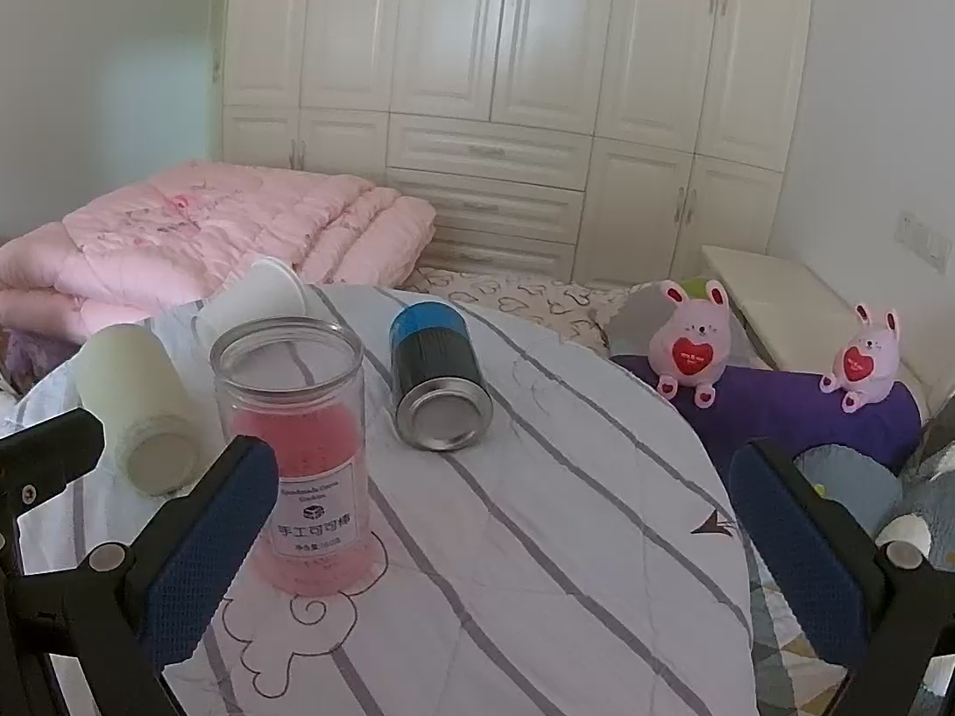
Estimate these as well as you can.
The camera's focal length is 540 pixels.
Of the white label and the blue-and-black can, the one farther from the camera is the blue-and-black can.
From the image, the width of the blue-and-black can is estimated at 2.3 inches.
